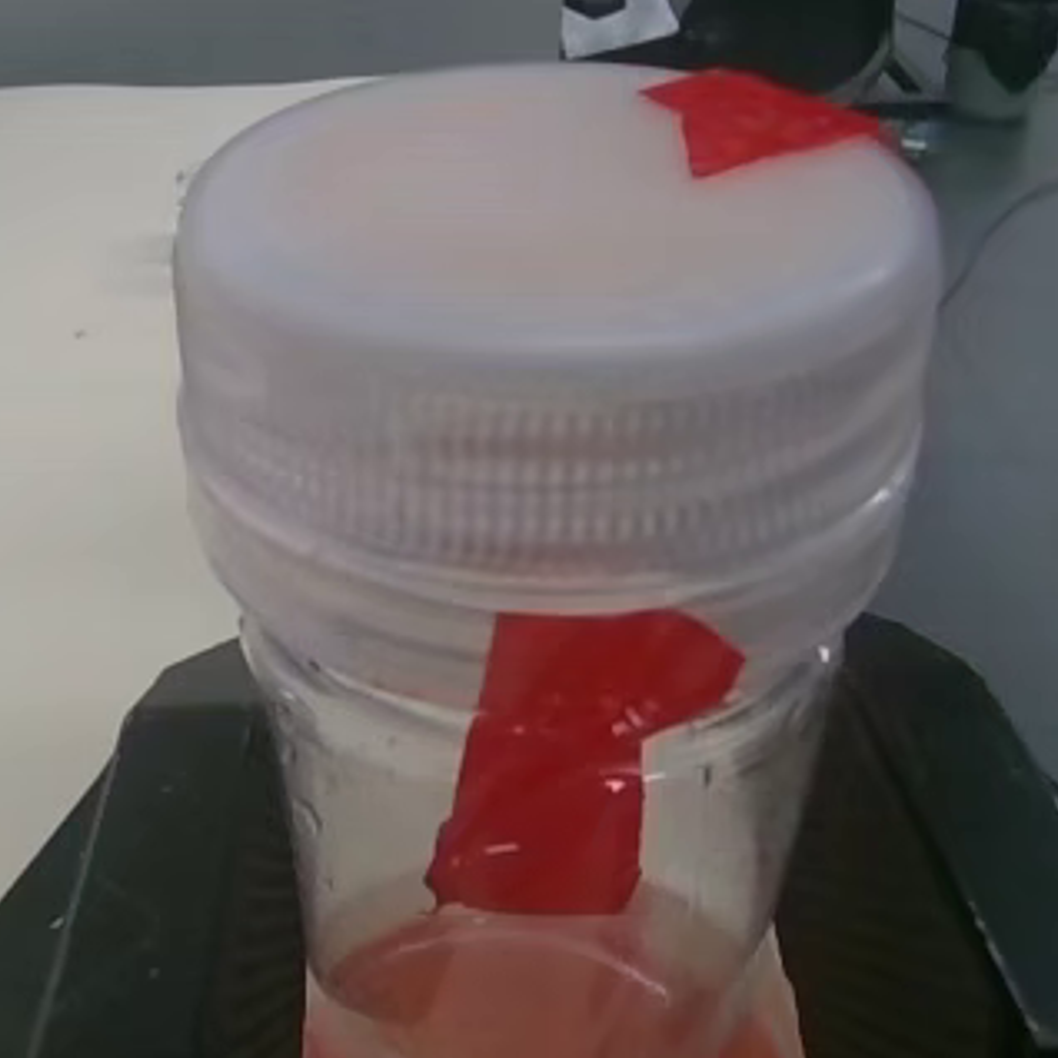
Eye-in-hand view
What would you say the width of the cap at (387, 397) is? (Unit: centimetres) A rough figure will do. around 3 cm
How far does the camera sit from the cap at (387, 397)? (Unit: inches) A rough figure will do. around 2 in
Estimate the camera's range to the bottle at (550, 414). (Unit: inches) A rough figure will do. around 2 in
